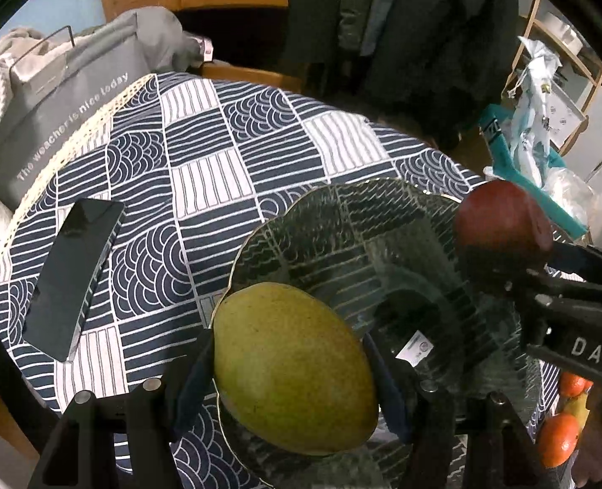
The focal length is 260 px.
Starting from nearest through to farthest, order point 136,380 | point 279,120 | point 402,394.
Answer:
point 402,394
point 136,380
point 279,120

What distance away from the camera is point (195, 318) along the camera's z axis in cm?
17.4

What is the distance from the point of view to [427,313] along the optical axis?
0.630 feet

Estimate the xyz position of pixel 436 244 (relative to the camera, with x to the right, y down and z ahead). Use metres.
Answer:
(0.126, -0.002, 0.217)

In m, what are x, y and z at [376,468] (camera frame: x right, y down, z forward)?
(0.056, 0.157, 0.125)

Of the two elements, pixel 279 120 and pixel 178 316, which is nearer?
pixel 178 316

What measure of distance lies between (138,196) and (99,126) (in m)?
0.15

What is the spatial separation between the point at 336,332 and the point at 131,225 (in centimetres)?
20.8

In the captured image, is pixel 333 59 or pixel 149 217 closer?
pixel 149 217

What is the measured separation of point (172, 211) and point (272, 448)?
20.6 cm

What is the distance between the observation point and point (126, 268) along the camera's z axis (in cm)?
17.9

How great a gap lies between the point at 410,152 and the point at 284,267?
0.19m

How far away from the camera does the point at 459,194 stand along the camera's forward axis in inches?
9.22

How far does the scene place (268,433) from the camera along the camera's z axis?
2.79 inches

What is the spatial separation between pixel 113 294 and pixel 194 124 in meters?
0.20

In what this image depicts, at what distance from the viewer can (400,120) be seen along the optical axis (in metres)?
0.67

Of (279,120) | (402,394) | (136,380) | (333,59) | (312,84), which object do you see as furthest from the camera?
(312,84)

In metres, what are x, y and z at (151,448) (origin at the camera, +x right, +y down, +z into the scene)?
(-0.036, 0.049, 0.039)

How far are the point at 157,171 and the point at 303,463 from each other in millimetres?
286

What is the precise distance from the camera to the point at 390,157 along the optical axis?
0.827 ft

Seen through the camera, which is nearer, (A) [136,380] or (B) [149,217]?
(A) [136,380]

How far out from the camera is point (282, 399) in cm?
7.0

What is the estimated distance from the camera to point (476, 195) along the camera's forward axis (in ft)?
0.39
